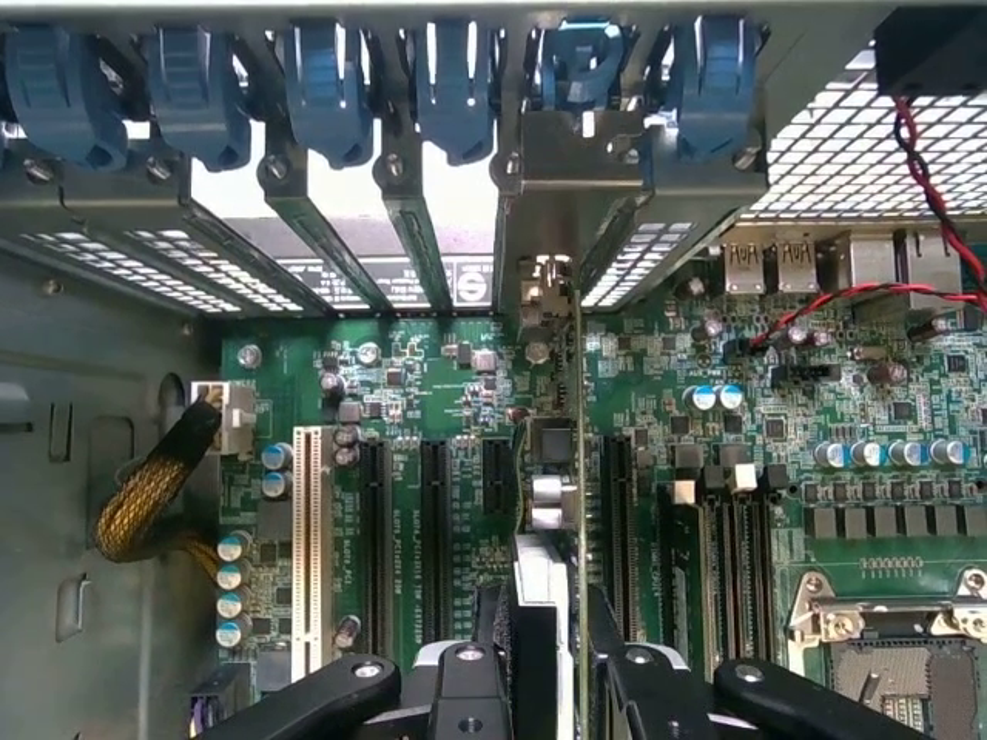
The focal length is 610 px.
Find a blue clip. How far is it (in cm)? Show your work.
Position in the image: (196, 99)
Edge pixels: (152, 109), (240, 89)
Apparent span = sqrt((240 - 152)**2 + (109 - 89)**2) = 90 px
Actual span ~ 1.3 cm
Distance = focal length * actual span / apparent span = 610 * 1.3 / 90 = 8.8 cm
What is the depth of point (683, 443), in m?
0.21
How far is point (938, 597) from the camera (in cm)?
20.7
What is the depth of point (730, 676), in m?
0.10
